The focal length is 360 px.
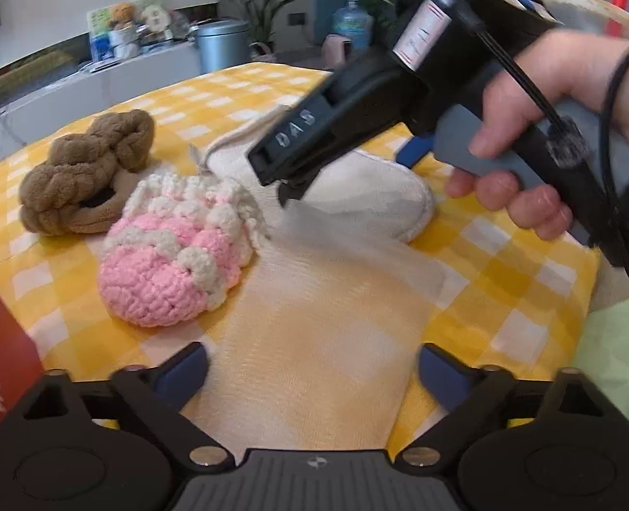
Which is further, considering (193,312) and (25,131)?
(25,131)

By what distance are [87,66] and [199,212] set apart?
173.1 centimetres

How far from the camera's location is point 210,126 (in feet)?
1.14

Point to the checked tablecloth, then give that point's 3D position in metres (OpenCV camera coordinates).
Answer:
(499, 280), at (0.113, 0.015, 0.202)

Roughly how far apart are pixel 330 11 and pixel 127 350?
2.67m

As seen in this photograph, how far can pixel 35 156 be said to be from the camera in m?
0.29

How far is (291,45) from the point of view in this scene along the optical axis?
7.077 feet

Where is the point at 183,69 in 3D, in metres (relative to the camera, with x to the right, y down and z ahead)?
(-0.620, -0.887, 1.493)

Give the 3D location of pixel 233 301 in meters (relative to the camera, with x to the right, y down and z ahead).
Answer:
(-0.041, 0.023, 0.180)

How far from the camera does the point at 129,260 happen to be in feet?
0.54

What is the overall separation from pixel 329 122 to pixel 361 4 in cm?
272.6

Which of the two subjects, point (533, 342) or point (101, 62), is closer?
point (533, 342)

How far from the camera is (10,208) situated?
24.2cm

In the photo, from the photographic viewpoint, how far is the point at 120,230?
0.18m

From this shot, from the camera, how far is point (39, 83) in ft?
3.90

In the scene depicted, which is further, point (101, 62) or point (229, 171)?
point (101, 62)

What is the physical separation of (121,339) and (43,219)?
11.5cm

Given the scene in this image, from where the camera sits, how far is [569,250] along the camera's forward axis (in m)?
0.22
